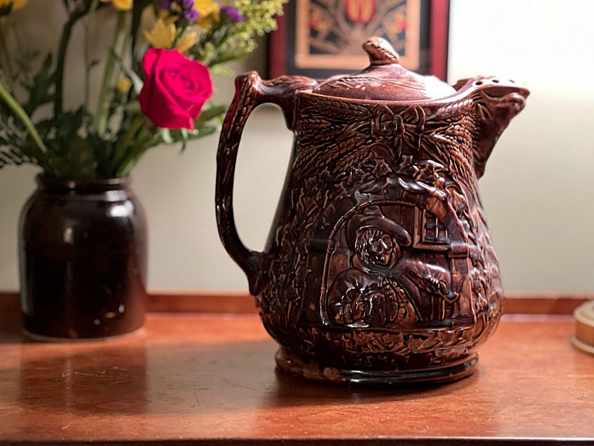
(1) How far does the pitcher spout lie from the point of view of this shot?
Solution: 36 inches
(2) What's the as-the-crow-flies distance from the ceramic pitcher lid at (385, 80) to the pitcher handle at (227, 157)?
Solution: 5 inches
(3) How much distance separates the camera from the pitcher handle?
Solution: 37 inches
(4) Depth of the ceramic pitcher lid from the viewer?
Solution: 35 inches
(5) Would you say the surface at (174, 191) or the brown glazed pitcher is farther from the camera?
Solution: The surface at (174, 191)
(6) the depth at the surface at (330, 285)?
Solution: 34 inches
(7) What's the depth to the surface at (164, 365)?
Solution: 38 inches
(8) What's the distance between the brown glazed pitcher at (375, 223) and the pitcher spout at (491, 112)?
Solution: 5 inches
